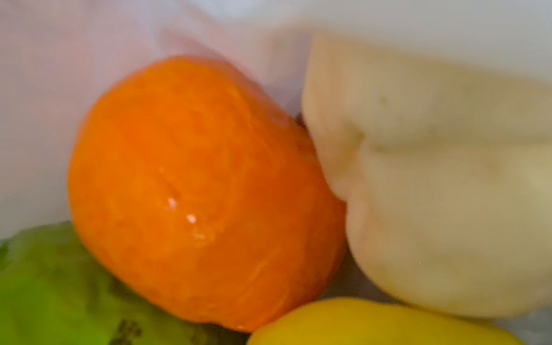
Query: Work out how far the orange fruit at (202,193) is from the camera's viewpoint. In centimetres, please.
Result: 7.9
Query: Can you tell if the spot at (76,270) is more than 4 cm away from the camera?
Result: yes
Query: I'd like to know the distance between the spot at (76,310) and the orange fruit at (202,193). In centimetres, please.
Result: 3.3
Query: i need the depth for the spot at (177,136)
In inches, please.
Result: 3.2
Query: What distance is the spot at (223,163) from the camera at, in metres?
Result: 0.080
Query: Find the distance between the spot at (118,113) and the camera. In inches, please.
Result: 3.5
